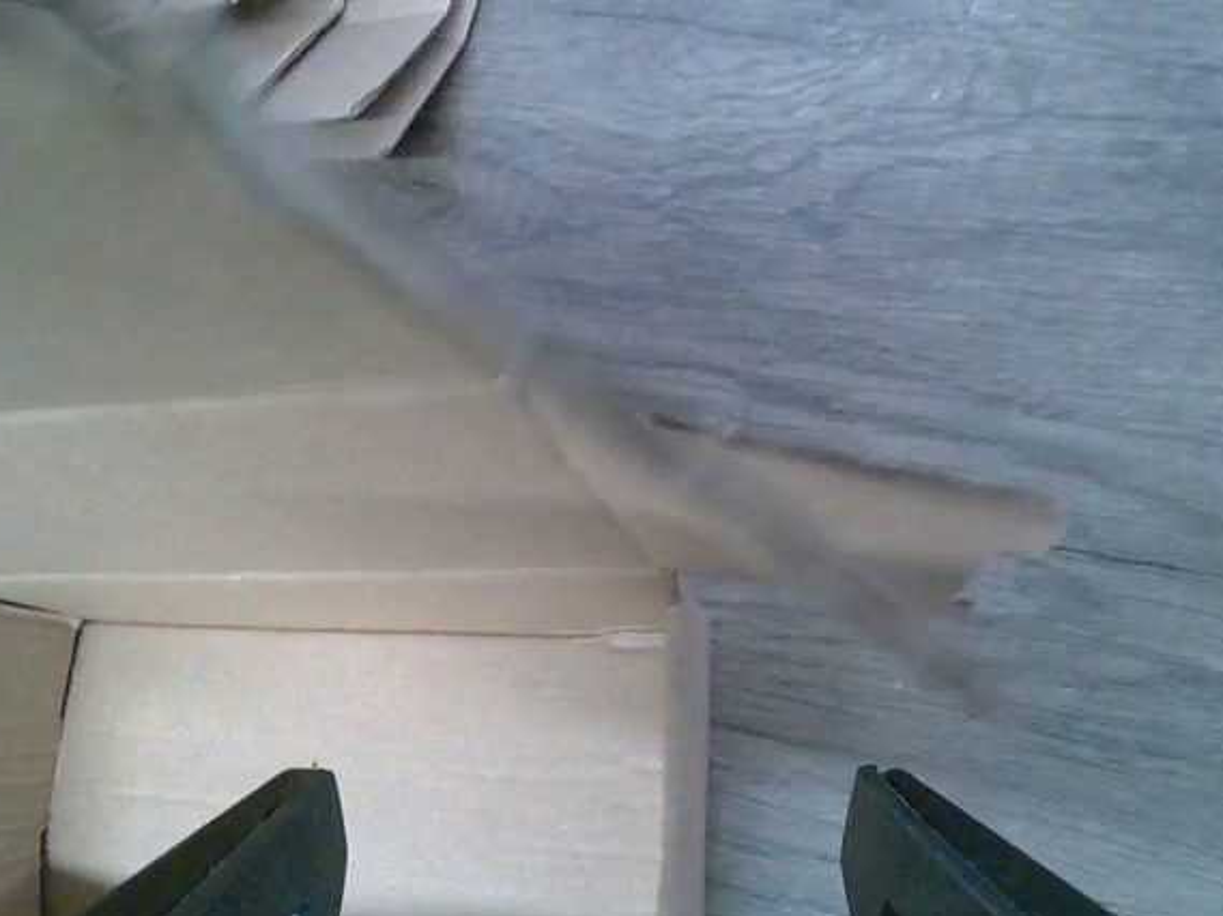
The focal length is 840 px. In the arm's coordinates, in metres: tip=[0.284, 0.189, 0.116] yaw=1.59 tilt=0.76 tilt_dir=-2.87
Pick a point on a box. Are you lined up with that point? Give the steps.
Box: at (357, 611)
Going straight down, the gripper lands at: (693, 793)
Error right in the picture ≈ -0.074 m
Error up in the picture ≈ 0.040 m
Picture right, in the arm's axes = (cos(yaw), sin(yaw)) = (cos(1.59), sin(1.59)) = (-0.019, 1.000)
Picture up, in the arm's axes = (-sin(yaw), cos(yaw)) = (-1.000, -0.019)
Move = error right × picture right + error up × picture up = -0.074 × (-0.019, 1.000) + 0.040 × (-1.000, -0.019) = (-0.039, -0.075) m
New position = tip + move = (0.284, 0.189) + (-0.039, -0.075) = (0.245, 0.114) m
Distance to move = √((-0.039)² + (-0.075)²) = 0.085 m
Lined up (within 0.02 m)? 0.085 ≥ 0.02, so no
